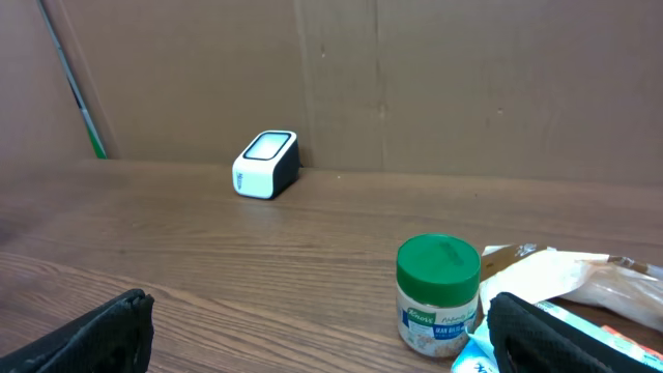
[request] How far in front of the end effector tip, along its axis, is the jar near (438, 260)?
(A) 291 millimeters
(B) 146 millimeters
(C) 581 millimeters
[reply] (B)
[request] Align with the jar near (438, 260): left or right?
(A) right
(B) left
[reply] (A)
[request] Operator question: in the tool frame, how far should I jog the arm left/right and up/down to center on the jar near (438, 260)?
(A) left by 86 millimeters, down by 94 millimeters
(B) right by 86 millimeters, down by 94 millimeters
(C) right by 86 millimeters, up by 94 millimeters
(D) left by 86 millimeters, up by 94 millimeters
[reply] (B)
